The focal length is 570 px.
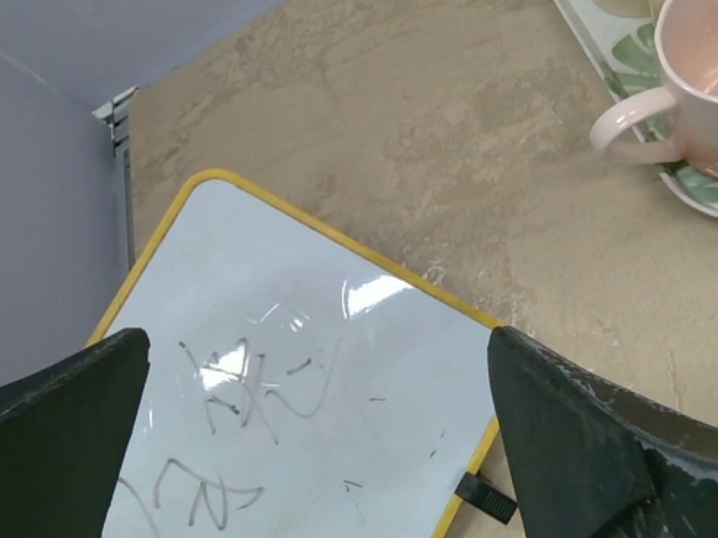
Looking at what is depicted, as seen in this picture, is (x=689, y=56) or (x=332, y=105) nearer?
(x=689, y=56)

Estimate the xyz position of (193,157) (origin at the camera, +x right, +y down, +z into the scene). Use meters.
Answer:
(-0.155, -0.105, 0.527)

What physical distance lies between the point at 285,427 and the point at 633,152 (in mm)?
240

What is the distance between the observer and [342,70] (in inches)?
18.81

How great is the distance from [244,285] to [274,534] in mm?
129

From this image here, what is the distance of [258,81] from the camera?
52.3cm

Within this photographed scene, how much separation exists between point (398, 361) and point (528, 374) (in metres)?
0.19

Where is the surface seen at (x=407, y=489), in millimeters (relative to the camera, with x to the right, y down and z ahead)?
(25, 114, 301)

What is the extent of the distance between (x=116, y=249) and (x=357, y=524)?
39.2 cm

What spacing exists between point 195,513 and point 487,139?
0.966 feet

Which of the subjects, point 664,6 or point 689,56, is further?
point 689,56

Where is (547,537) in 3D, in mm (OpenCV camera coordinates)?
(35, 50, 108)

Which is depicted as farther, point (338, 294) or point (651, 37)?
point (651, 37)

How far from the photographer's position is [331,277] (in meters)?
0.31

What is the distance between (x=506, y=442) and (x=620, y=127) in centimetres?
20.0

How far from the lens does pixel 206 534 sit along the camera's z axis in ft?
0.96

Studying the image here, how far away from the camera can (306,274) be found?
0.31 metres

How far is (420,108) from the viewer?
429 mm

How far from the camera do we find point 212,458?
11.66 inches

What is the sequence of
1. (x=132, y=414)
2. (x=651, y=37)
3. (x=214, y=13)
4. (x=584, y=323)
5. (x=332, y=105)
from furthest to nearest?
(x=214, y=13), (x=332, y=105), (x=651, y=37), (x=584, y=323), (x=132, y=414)

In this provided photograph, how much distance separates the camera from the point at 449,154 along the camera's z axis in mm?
404

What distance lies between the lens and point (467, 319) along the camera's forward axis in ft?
1.01

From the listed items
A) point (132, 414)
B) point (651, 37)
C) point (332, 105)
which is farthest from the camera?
point (332, 105)
